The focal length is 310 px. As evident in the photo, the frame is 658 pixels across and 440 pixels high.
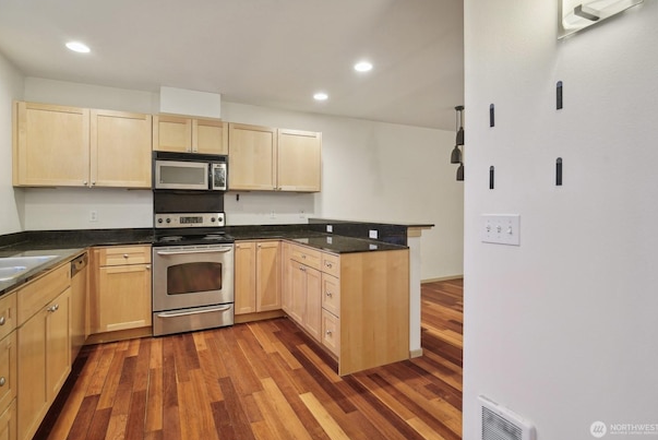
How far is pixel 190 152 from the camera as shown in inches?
132

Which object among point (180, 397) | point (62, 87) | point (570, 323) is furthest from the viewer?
point (62, 87)

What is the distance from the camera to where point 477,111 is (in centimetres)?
136

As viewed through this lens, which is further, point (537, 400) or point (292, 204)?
point (292, 204)

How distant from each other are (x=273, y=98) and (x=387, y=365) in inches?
122

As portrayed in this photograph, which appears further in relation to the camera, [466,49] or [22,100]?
[22,100]

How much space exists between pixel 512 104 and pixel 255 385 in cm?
225

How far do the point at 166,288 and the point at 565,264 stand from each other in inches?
123

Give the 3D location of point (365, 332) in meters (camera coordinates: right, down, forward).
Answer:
(0.28, 0.86, 2.44)

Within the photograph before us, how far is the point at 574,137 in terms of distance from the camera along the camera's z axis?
3.38 ft

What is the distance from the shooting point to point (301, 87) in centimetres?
339

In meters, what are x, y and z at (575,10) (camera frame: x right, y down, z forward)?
(0.79, -0.67, 1.01)

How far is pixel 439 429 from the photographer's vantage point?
5.88 feet

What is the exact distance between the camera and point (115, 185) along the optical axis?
10.2ft

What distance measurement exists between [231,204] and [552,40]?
3.47 metres

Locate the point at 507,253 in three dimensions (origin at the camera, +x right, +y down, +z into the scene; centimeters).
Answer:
(70, 13, 126)

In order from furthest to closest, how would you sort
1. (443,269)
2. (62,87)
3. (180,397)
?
(443,269) → (62,87) → (180,397)

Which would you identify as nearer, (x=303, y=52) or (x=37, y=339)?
(x=37, y=339)

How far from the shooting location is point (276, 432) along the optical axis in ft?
5.75

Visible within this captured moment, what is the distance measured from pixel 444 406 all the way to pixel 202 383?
1.64 metres

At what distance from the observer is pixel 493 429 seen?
4.20ft

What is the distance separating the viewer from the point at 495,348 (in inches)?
51.8

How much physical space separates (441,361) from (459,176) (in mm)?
2067
